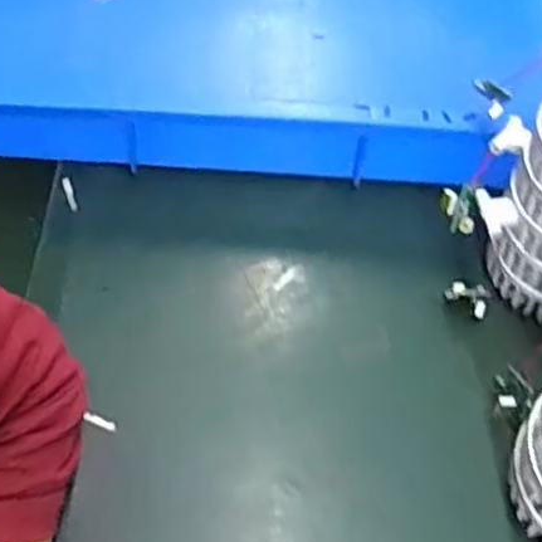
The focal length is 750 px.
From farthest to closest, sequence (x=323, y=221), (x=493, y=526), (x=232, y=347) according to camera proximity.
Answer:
(x=323, y=221) > (x=232, y=347) > (x=493, y=526)

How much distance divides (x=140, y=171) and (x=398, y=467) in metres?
0.26

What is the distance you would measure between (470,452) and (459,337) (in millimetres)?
71

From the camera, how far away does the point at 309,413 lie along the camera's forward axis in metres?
0.45

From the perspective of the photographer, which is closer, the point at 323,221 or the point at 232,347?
the point at 232,347

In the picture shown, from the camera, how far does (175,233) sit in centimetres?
51.1

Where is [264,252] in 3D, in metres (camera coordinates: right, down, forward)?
(-0.006, -0.014, 0.507)

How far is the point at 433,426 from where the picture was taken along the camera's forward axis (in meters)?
0.44

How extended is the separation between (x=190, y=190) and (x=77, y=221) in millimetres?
83

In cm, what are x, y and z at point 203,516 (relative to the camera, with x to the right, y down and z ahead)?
(-3.8, 12.9, 41.7)

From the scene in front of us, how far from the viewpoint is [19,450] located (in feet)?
1.15

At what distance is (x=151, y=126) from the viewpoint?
18.99 inches

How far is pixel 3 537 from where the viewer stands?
342 millimetres

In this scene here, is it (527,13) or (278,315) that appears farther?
(527,13)

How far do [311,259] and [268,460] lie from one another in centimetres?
13.9

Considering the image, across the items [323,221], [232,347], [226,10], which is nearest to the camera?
[232,347]

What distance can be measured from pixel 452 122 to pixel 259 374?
19.6 cm

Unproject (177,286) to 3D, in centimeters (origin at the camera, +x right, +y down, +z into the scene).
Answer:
(-6.2, 0.8, 49.1)

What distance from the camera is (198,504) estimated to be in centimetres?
42.1

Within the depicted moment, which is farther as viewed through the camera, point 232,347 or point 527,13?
point 527,13

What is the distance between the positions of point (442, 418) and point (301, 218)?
0.16 meters

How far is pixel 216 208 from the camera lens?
1.711 ft

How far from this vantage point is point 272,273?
49.4 centimetres
